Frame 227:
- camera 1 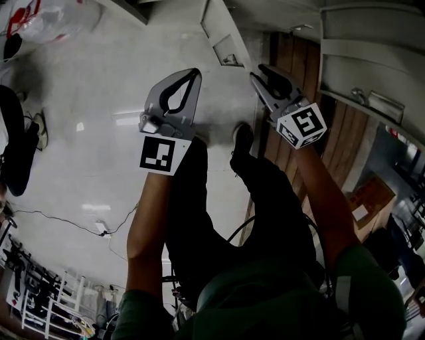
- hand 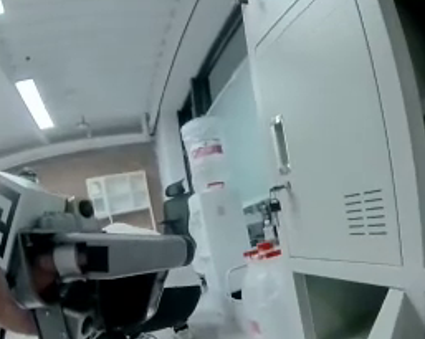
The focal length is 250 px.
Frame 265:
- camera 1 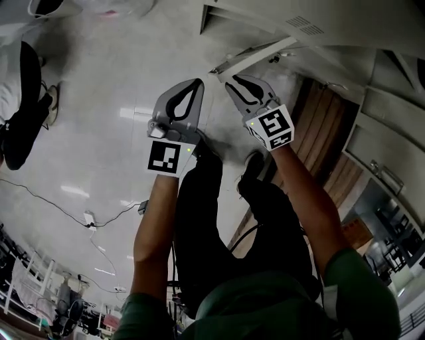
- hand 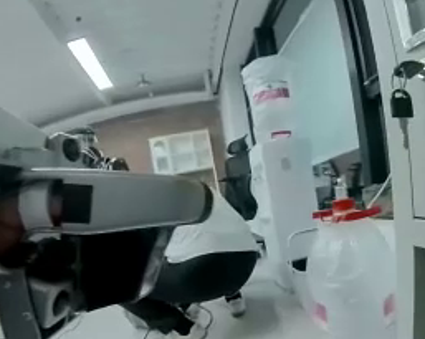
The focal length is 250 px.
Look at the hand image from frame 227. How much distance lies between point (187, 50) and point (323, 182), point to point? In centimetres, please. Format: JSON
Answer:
{"answer_cm": 307}
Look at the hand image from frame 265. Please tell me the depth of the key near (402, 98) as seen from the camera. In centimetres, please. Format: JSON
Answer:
{"answer_cm": 18}
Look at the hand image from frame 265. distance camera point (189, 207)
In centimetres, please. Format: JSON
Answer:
{"answer_cm": 14}
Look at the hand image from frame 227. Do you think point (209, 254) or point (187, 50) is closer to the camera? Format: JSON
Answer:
{"answer": "point (209, 254)"}
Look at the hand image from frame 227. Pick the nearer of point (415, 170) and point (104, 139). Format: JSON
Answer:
{"answer": "point (415, 170)"}
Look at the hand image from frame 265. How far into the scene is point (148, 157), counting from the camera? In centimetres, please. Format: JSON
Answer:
{"answer_cm": 468}
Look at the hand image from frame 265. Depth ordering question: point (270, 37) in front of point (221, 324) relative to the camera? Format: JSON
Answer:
{"answer": false}
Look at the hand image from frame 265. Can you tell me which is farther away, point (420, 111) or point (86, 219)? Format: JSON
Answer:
{"answer": "point (420, 111)"}
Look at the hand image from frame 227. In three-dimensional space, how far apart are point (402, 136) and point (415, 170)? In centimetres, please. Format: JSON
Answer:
{"answer_cm": 4}
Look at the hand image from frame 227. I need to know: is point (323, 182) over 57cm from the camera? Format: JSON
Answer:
{"answer": false}
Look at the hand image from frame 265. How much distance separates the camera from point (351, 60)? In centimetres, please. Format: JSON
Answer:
{"answer_cm": 127}
